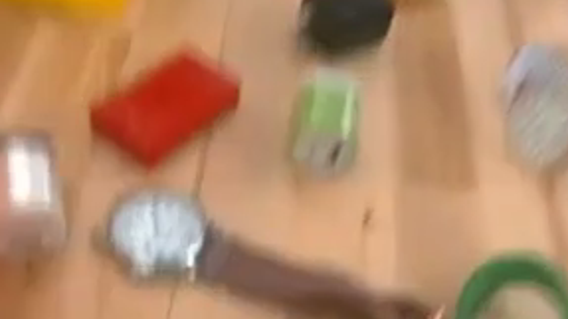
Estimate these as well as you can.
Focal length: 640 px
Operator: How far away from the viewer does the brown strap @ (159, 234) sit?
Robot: I'd estimate 25.3 cm.
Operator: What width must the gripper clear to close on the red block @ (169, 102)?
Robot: That'd be about 3.9 cm.
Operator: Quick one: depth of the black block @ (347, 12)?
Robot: Roughly 32.4 cm.
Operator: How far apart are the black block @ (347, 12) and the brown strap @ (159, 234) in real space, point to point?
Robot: I'd say 15.4 cm.
